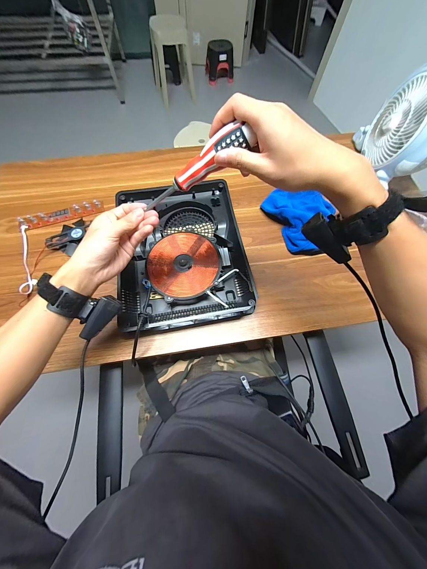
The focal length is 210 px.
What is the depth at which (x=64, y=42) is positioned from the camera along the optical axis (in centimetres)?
172.2

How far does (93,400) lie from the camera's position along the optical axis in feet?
1.556

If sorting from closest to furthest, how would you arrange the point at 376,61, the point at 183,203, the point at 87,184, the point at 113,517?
the point at 113,517 → the point at 183,203 → the point at 87,184 → the point at 376,61

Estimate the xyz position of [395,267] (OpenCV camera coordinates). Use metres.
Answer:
(0.193, -0.019, 0.224)

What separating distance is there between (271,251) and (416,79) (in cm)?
51.4

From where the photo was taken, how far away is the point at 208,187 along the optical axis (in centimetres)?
53.1

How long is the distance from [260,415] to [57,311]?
380 millimetres

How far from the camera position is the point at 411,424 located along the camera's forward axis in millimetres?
243

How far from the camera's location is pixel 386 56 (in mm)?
1399

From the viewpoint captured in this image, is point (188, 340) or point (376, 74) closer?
point (188, 340)

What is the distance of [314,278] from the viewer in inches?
19.64

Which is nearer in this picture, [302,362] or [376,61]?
[302,362]

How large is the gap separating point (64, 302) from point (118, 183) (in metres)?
0.449

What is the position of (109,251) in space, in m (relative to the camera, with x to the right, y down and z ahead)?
(-0.146, -0.046, 0.296)

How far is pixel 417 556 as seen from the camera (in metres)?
0.173

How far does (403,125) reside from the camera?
50.4 cm

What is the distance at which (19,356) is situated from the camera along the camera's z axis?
0.861ft

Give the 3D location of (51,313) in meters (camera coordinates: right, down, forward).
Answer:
(-0.217, 0.039, 0.283)

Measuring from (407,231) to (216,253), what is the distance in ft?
1.014

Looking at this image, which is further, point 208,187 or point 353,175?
point 208,187

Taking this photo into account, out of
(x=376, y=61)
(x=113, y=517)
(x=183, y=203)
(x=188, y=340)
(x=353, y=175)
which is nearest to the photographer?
(x=353, y=175)

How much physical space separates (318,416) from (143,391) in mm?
456

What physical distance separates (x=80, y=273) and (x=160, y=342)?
0.216m
